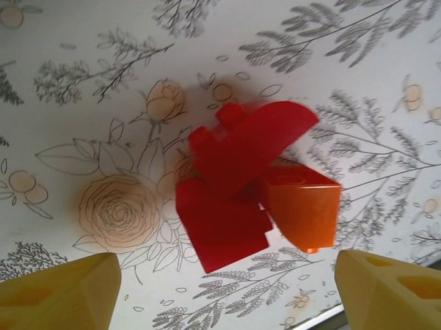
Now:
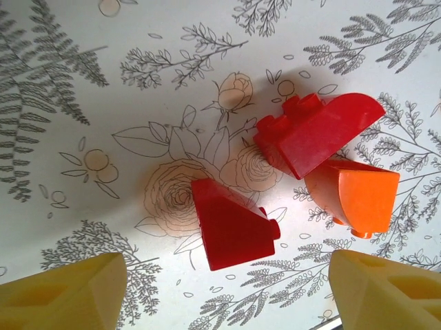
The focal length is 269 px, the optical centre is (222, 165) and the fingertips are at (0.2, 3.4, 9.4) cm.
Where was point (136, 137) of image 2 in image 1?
[62, 156]
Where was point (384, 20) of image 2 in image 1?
[331, 8]
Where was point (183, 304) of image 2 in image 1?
[134, 318]
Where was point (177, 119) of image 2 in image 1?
[104, 134]
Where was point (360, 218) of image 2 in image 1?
[299, 234]
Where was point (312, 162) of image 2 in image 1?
[241, 178]
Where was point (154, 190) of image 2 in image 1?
[88, 208]
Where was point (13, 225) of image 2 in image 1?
out of view
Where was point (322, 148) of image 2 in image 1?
[247, 164]
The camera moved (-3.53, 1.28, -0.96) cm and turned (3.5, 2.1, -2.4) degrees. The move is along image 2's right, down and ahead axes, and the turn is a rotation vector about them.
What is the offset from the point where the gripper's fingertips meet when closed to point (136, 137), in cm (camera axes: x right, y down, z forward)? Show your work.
Same point in image 1: (62, 156)
Lens distortion: small
With the camera's turn undone = (62, 156) rotated by (-3.5, -2.1, 2.4) degrees = (49, 165)
Parallax in x = 49 - 136 = -87 px
Pixels from centre = 49 - 222 = -173 px
Depth = (focal length * move right - pixels from centre * move ahead) / parallax = (269 * (-3.53) - (-173) * (-0.96)) / (-87) = (-949.57 - 166.08) / (-87) = -1115.65 / (-87) = 12.8 cm
Right of the camera = (x - centre x) * depth / focal length = (136 - 222) * 12.8 / 269 = -4.1 cm
Down from the camera = (y - centre y) * depth / focal length = (137 - 165) * 12.8 / 269 = -1.3 cm
Offset = (right, down, depth) - fingertips = (-4.1, -1.3, 12.8) - (0.2, 3.4, 9.4) = (-4.3, -4.7, 3.4) cm
Between the fingers? no
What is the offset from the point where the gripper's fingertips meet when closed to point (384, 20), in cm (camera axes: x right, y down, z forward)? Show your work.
Same point in image 1: (331, 8)
Lens distortion: small
With the camera's turn undone = (331, 8) rotated by (-3.5, -2.1, 2.4) degrees = (322, 36)
Parallax in x = 322 - 384 = -62 px
Pixels from centre = 322 - 222 = 100 px
Depth = (focal length * move right - pixels from centre * move ahead) / parallax = (269 * (-3.53) - 100 * (-0.96)) / (-62) = (-949.57 - (-96)) / (-62) = -853.57 / (-62) = 13.8 cm
Right of the camera ≈ 8.4 cm
Down from the camera ≈ -7.6 cm
Offset = (right, down, depth) - fingertips = (8.4, -7.6, 13.8) - (0.2, 3.4, 9.4) = (8.2, -11.0, 4.4) cm
Between the fingers? no
